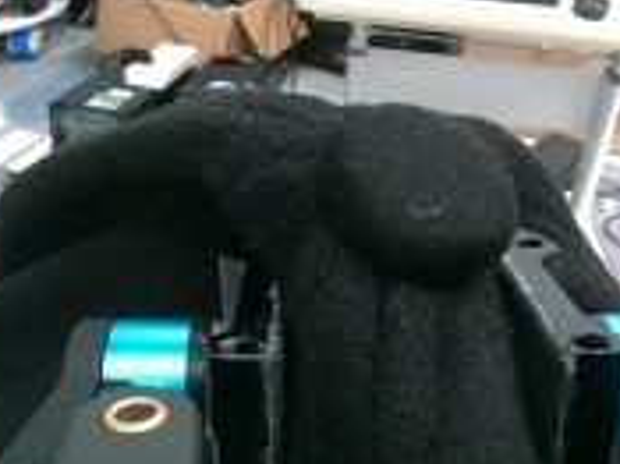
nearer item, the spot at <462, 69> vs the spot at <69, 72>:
the spot at <462, 69>
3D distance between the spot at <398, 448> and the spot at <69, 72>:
2.82 metres
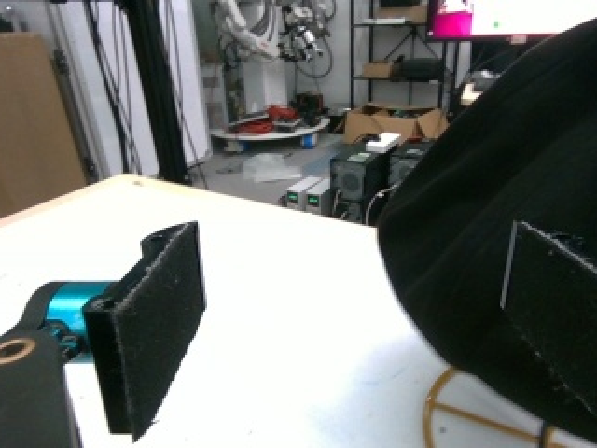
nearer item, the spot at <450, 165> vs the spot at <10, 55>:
the spot at <450, 165>
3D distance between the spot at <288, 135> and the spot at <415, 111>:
0.90 metres
